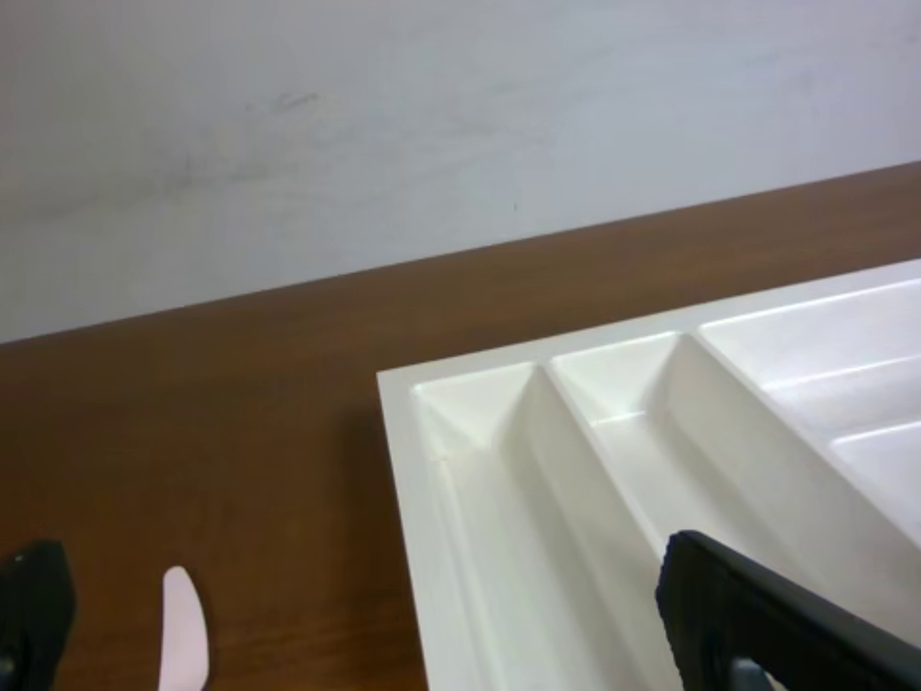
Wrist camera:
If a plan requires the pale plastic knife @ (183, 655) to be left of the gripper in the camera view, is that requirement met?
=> yes
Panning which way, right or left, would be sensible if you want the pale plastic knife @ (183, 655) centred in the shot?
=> left
